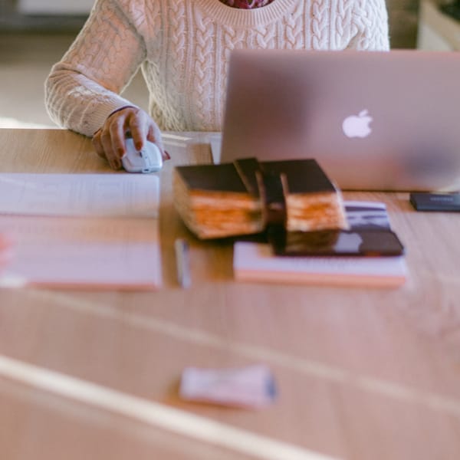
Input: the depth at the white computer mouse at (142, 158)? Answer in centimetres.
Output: The camera is 140.0 centimetres from the white computer mouse at (142, 158).
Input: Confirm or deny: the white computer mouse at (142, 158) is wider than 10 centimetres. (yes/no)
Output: No
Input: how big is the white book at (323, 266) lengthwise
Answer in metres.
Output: Probably 0.190 metres.
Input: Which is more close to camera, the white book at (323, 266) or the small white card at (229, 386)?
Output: The small white card is closest.
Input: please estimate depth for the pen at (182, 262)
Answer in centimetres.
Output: Depth: 117.1 centimetres.
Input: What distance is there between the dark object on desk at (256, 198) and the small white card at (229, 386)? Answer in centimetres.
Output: ~26.9 centimetres
